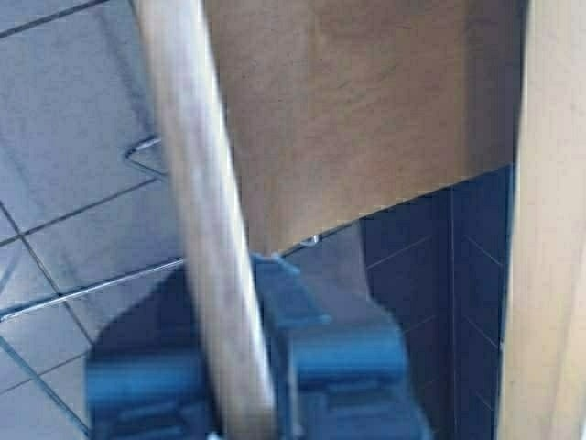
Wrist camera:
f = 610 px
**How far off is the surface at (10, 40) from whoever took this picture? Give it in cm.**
71.6cm

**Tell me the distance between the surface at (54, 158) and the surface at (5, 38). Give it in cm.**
16.0cm

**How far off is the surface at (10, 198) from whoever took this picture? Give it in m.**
0.810m

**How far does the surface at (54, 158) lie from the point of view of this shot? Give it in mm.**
806mm

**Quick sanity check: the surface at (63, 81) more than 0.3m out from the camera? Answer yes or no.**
Yes

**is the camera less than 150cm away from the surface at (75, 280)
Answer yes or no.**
Yes

